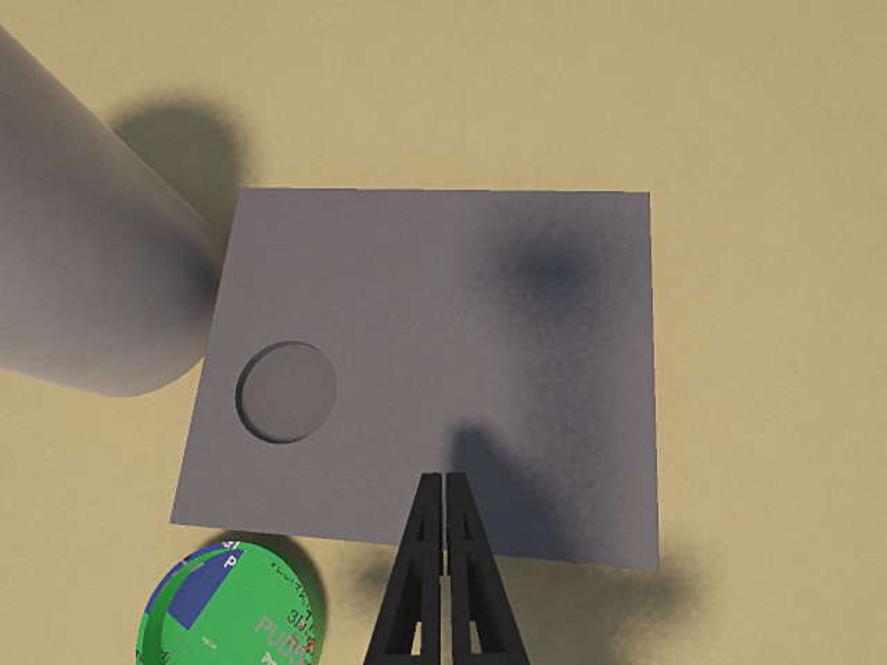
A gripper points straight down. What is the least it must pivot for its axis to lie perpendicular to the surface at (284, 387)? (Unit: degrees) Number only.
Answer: 0
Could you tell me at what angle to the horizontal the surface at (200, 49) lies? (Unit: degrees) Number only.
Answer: 0
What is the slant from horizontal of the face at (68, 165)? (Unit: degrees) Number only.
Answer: 90
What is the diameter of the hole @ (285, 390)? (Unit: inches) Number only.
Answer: 1.4
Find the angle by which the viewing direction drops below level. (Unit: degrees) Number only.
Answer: 71
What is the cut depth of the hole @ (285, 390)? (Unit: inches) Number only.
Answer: 0.2
